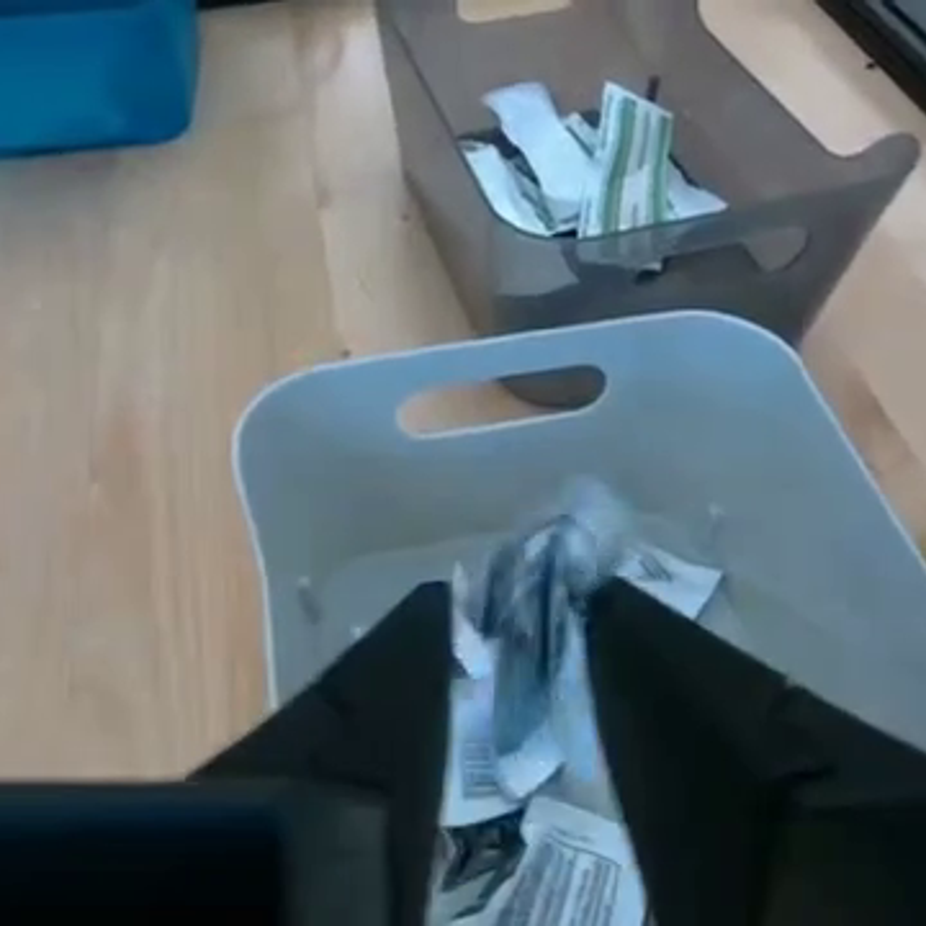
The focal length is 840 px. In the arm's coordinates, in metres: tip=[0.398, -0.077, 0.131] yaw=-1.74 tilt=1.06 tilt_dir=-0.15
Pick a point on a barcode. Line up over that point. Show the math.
Barcode: at (567, 875)
Where the gripper would land: (501, 853)
Error right in the image ≈ 0.015 m
Error up in the image ≈ -0.006 m
Image right, in the arm's axes = (cos(yaw), sin(yaw)) = (cos(-1.74), sin(-1.74)) = (-0.168, -0.986)
Image up, in the arm's axes = (-sin(yaw), cos(yaw)) = (0.986, -0.168)
Move = error right × image right + error up × image up = 0.015 × (-0.168, -0.986) + (-0.006) × (0.986, -0.168) = (-0.008, -0.014) m
Target = tip + move = (0.398, -0.077) + (-0.008, -0.014) = (0.390, -0.091) m
Length of the move = √((-0.008)² + (-0.014)²) = 0.016 m
Already lined up (within 0.02 m)? 0.016 < 0.02, so yes
